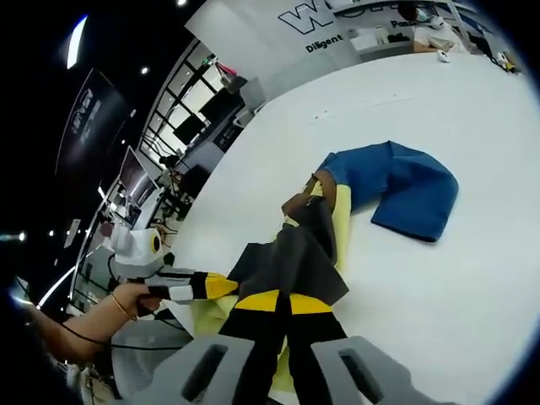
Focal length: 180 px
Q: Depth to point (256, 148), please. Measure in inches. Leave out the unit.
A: 22.5
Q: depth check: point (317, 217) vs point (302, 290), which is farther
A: point (317, 217)
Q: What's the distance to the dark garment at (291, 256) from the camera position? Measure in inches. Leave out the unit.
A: 5.1
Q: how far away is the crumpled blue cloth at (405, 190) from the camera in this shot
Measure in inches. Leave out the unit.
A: 7.1
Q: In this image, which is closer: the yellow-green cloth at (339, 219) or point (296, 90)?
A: yellow-green cloth at (339, 219)
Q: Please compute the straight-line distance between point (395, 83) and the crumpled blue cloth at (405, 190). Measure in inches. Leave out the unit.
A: 17.0
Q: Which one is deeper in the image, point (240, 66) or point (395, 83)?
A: point (240, 66)
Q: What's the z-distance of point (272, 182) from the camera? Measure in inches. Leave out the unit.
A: 14.9
